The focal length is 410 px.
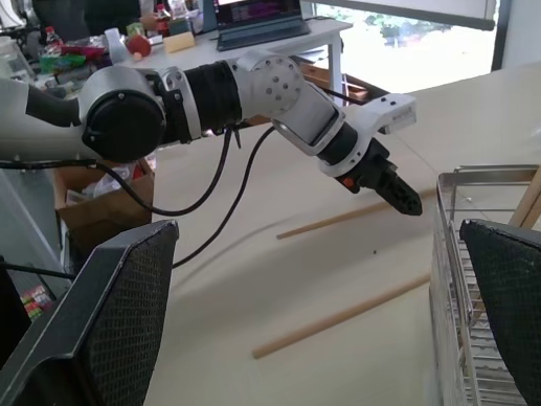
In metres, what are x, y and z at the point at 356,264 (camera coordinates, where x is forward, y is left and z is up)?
(0.439, -0.090, -0.065)

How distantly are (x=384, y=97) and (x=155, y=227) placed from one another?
427 mm

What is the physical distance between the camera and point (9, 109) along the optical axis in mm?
310

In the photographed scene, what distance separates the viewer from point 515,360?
82 millimetres

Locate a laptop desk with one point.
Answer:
[253,2]

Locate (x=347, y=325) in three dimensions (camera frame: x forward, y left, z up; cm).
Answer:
(37.9, -7.1, -11.3)

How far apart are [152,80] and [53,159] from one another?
10.6 cm

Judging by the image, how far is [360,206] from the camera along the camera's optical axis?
0.517 meters

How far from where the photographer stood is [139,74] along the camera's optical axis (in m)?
0.346

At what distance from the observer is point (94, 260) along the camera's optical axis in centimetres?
7.3

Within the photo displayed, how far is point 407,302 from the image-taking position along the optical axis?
0.388 m

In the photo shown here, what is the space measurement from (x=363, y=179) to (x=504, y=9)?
839mm

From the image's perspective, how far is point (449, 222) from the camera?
27.5 cm

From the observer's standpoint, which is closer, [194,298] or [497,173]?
[497,173]

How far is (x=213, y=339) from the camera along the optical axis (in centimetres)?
38.9

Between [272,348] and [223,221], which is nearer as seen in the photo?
[272,348]

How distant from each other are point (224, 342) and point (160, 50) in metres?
1.438

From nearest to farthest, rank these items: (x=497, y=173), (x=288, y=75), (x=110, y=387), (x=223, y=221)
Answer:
(x=110, y=387), (x=497, y=173), (x=288, y=75), (x=223, y=221)
